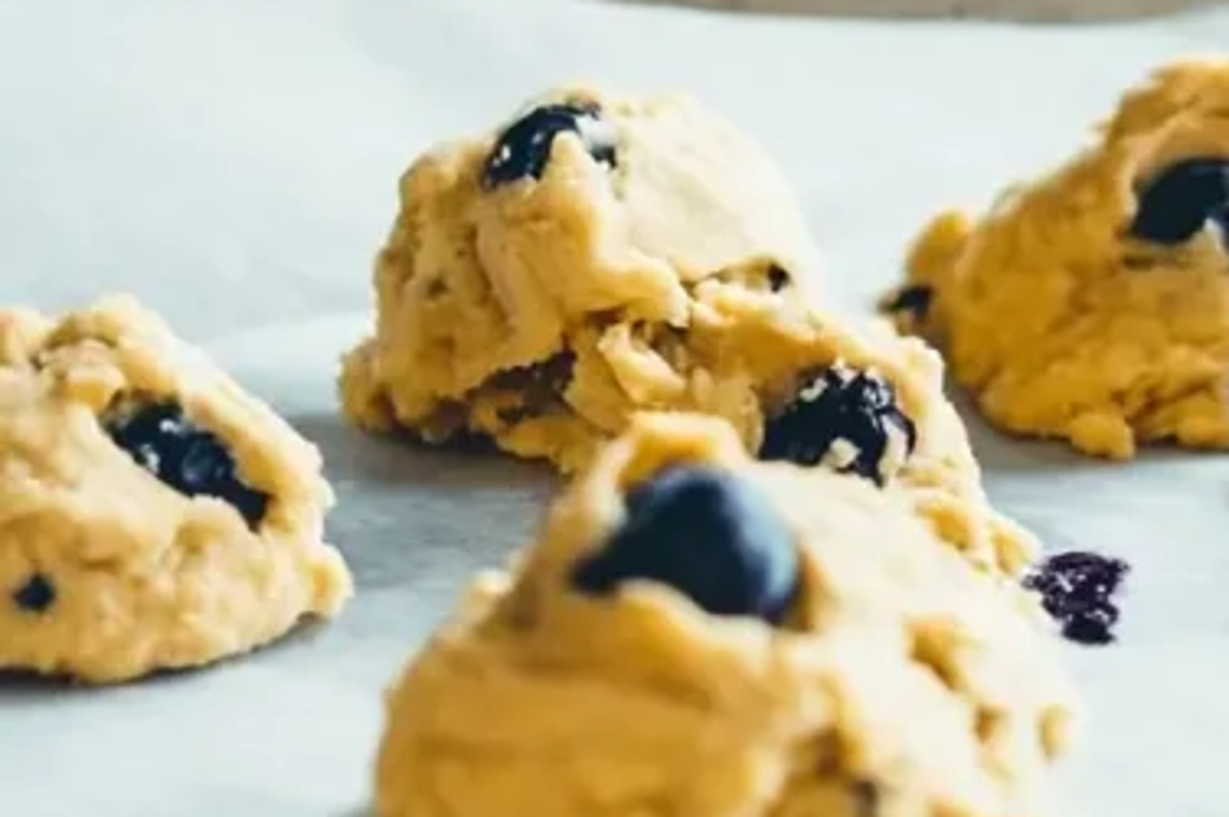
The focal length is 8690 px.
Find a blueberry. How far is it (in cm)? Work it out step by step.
Location: (701, 544)
Edge pixels: (612, 531), (795, 557)
Span in pixels = √((795 - 612)² + (557 - 531)²) = 185 px
Actual span ≈ 1.3 cm
Depth = focal length × actual span / span in pixels = 8690 × 1.3 / 185 = 61.1 cm
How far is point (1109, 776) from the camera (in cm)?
64.7
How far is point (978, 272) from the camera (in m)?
0.748
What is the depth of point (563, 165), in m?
0.732
